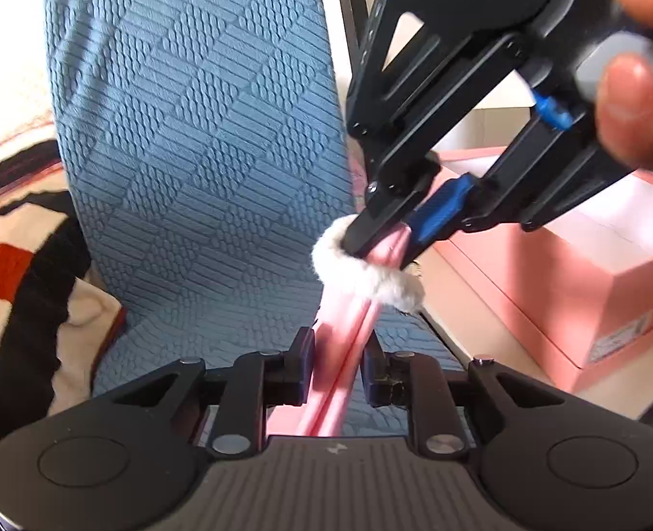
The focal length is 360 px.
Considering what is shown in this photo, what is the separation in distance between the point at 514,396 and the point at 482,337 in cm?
26.1

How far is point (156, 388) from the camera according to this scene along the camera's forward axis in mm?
79

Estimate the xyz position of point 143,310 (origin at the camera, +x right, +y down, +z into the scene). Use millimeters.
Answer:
(-233, 58, 408)

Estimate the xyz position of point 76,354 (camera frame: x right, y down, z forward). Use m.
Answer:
(-0.279, 0.100, 0.314)

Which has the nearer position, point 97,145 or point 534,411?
point 534,411

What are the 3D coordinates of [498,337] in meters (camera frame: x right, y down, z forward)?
(0.164, 0.070, 0.307)

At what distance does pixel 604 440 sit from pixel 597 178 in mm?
65

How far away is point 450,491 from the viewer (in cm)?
4.6

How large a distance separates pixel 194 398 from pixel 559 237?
0.253 m

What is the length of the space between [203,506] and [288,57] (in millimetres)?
412

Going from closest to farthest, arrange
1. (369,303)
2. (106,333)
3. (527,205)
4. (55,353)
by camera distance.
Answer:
(527,205), (369,303), (55,353), (106,333)

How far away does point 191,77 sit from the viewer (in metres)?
0.334

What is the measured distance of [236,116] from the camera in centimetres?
36.9

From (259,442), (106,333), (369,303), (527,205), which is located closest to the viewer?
(259,442)

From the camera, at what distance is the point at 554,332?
0.240 m

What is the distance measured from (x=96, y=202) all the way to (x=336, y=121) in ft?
1.003

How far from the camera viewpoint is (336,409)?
11.8 cm

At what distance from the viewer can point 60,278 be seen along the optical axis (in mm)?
332

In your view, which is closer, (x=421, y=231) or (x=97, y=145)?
(x=421, y=231)

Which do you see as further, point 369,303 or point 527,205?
point 369,303

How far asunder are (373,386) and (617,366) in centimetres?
28.5

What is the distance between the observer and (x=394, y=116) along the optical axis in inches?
3.21

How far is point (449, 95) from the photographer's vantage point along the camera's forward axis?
7.1 cm
